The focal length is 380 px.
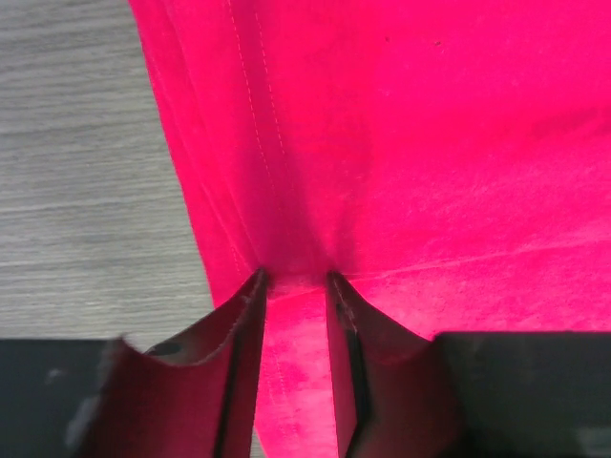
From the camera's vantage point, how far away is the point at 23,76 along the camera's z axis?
0.369 feet

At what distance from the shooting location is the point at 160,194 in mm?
134

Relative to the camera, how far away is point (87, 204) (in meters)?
0.136

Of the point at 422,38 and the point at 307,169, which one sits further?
the point at 307,169

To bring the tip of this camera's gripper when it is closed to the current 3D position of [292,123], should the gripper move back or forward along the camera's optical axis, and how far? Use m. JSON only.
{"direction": "back", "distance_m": 0.026}

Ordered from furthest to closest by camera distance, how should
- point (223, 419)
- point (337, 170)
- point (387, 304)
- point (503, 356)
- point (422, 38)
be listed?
point (387, 304) → point (337, 170) → point (422, 38) → point (223, 419) → point (503, 356)

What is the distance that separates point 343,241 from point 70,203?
0.102 m

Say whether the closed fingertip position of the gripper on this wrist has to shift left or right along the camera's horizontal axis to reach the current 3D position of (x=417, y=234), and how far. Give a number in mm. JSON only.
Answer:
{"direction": "right", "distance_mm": 46}

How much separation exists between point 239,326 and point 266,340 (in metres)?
0.088

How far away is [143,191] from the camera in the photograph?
0.133 metres

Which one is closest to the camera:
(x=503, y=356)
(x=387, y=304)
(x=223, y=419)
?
(x=503, y=356)

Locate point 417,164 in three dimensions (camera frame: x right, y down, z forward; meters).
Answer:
(0.038, -0.023, 0.129)

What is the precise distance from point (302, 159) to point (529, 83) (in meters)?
0.075

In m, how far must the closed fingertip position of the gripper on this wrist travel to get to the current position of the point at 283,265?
0.008

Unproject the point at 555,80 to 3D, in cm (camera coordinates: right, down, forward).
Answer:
(7.7, -4.7, 11.5)

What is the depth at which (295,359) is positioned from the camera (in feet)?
0.590

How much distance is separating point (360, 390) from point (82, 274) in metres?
0.136

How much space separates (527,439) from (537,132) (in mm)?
121

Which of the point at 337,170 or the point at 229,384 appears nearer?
the point at 229,384

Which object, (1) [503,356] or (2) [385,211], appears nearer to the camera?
(1) [503,356]

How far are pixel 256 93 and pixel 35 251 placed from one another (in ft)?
0.360

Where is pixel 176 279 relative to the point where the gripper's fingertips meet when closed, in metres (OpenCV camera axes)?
(-0.051, 0.002, 0.006)

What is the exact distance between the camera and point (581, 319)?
16.1cm

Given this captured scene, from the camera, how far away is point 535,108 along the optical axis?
11.9 cm

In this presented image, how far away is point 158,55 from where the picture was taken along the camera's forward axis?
0.110 meters

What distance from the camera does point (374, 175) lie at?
0.131 metres

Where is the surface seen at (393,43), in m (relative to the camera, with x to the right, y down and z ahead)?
(0.026, -0.055, 0.110)
